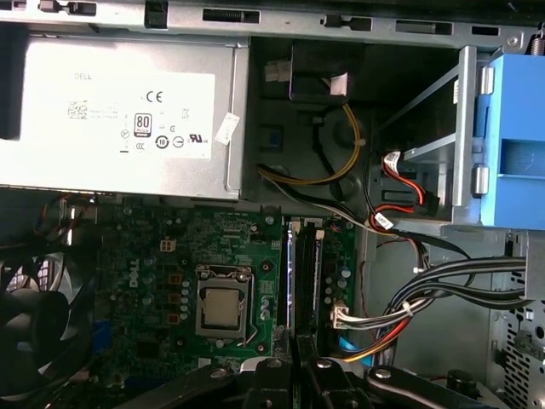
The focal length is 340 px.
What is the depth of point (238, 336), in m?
0.304
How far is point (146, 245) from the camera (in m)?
0.311
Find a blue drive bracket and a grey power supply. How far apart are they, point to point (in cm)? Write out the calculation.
Blue drive bracket: pixel (515, 145), depth ≈ 15.9 cm
Grey power supply: pixel (120, 112), depth ≈ 16.9 cm
Offset in the image plane ≈ 19.3 cm
Depth offset = 16.9 − 15.9 = 1.0 cm
Distance = √(offset in the image plane² + depth offset²) = √(19.3² + 1.0²) = 19.3 cm
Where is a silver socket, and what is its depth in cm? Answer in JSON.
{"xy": [223, 309], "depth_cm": 30.4}
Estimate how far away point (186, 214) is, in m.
0.311
